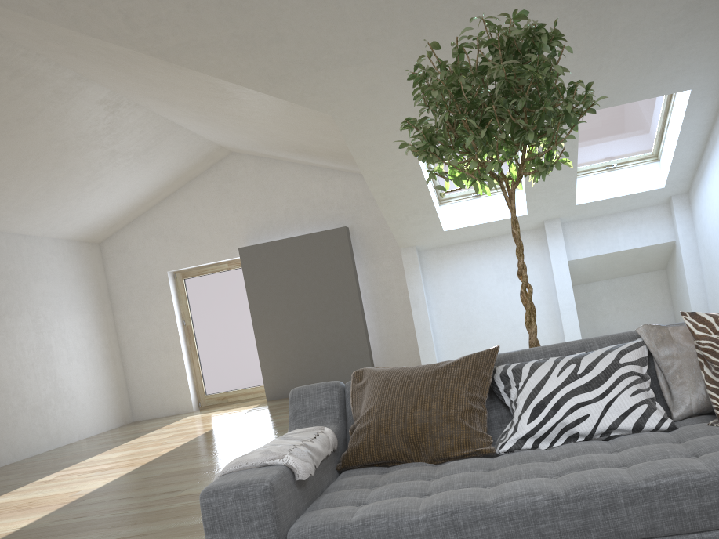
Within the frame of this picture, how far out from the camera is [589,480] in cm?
161

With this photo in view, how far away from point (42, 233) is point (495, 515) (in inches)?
367

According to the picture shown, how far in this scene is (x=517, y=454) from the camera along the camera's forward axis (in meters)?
2.01

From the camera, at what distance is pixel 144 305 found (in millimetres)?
10866

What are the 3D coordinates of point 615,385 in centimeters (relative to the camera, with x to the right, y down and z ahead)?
(78, 36, 206)

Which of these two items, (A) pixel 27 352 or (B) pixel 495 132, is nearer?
(B) pixel 495 132

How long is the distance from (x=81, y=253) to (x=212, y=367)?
2.48 m

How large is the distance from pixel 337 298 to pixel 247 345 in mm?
1786

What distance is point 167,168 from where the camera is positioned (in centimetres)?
995

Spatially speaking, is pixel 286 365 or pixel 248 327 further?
pixel 248 327

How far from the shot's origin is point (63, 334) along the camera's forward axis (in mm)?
9714

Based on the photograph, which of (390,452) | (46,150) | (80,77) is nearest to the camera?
(390,452)

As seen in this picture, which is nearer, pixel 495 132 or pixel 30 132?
pixel 495 132

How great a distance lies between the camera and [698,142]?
287 inches

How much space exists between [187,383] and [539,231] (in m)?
5.69

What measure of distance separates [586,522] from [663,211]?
25.4 feet

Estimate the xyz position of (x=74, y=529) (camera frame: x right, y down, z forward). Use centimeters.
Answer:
(-165, 151, 411)

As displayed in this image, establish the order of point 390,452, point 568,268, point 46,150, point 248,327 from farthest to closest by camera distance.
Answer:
point 248,327 > point 568,268 > point 46,150 > point 390,452

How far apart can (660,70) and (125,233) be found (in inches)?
312

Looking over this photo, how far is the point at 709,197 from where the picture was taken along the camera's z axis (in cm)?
750

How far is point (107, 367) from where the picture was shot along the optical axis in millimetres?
10503

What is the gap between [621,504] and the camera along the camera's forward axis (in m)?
1.55

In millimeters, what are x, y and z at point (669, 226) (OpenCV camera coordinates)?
(3860, -552, 8449)
